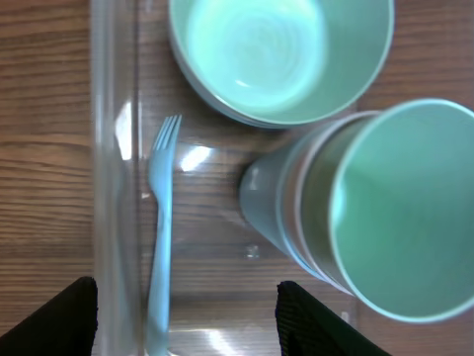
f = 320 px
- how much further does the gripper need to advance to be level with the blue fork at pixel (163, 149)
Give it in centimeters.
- Approx. 13.6 centimeters.
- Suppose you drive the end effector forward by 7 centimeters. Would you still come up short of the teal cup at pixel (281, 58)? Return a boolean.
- true
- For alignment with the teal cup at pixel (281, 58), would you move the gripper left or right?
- Right for the teal cup at pixel (281, 58).
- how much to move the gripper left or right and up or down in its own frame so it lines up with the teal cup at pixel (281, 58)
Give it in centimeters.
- Move the gripper 6.0 centimeters to the right and 5.1 centimeters up.
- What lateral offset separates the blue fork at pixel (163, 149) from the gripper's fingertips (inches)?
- About 0.7 inches to the left.
